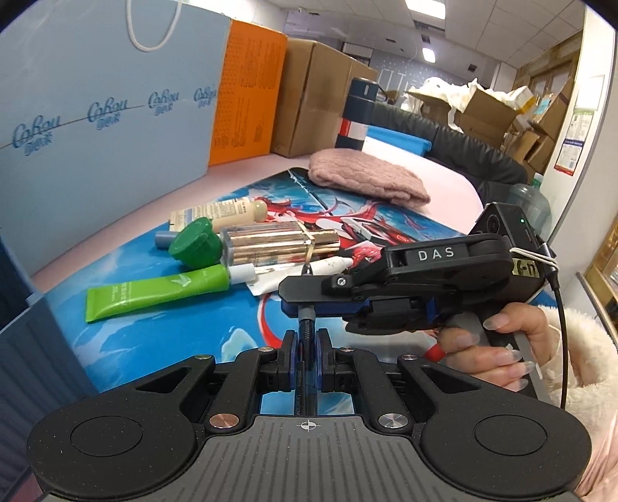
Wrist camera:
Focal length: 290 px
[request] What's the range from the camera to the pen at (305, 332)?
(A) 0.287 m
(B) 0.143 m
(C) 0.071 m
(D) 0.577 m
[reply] B
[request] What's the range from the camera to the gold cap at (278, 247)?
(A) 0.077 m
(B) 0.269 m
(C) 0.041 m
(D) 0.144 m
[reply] B
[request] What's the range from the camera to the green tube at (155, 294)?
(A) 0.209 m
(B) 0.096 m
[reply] A
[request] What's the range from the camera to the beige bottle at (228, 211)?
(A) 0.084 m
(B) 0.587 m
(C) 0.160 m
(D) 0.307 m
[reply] D
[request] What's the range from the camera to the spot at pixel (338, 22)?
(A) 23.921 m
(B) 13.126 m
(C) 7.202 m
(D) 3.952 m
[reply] D
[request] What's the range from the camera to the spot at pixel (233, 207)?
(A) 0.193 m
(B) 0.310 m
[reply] B
